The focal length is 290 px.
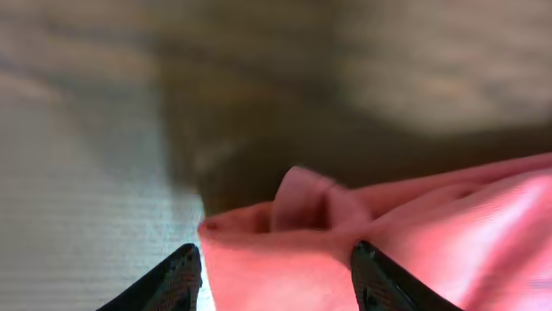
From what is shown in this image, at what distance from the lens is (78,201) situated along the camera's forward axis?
0.114m

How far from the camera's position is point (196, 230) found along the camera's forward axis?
0.123 m

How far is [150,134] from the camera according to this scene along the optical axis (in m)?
0.112

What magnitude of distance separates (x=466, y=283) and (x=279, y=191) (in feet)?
0.318

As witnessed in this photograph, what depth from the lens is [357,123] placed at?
4.80 inches

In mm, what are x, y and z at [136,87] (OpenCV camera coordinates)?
(-52, -25, 107)

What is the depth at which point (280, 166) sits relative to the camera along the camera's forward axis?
12.2 centimetres

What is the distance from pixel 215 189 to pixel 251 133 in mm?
28

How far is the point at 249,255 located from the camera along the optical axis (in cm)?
10.5

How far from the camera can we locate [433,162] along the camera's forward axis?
131 millimetres

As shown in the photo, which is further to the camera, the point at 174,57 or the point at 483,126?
the point at 483,126

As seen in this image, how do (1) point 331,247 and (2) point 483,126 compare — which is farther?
(2) point 483,126

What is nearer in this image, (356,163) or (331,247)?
(331,247)

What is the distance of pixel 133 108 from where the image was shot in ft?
0.357

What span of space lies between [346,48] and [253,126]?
0.159 ft

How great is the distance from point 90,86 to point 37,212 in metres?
0.054

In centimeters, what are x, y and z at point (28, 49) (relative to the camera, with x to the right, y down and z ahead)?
(-8.6, -3.7, 10.0)

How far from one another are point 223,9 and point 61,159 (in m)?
0.083

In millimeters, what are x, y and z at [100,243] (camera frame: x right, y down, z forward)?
(-73, 36, 119)

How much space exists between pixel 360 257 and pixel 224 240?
0.157 ft

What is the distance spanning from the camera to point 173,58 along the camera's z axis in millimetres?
107
